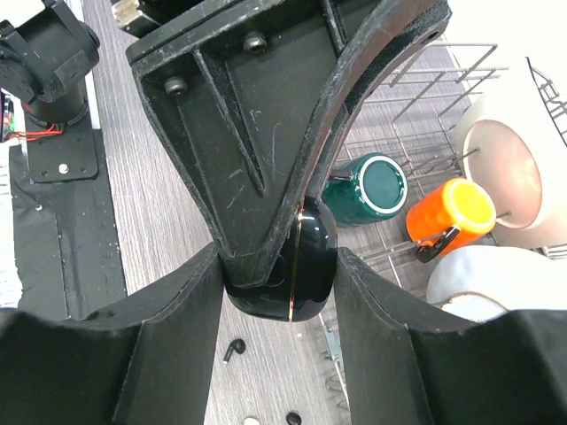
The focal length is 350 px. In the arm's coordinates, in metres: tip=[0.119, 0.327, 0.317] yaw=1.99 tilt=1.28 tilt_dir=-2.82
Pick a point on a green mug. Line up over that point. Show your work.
Green mug: at (365, 192)
Going straight down, the gripper lands at: (278, 254)
Offset right in the picture ≈ 0.159 m
Offset up in the picture ≈ 0.133 m
Picture right, in the arm's axes = (cos(yaw), sin(yaw)) = (cos(1.99), sin(1.99)) = (-0.407, 0.913)
Picture up, in the arm's axes = (-sin(yaw), cos(yaw)) = (-0.913, -0.407)
Move = offset right × picture right + offset up × picture up = 0.159 × (-0.407, 0.913) + 0.133 × (-0.913, -0.407) = (-0.186, 0.091) m
New position = tip + move = (0.119, 0.327) + (-0.186, 0.091) = (-0.067, 0.418) m
Length of the move = √((-0.186)² + 0.091²) = 0.207 m
Lined up before moving (within 0.02 m)? 0.207 ≥ 0.02, so no
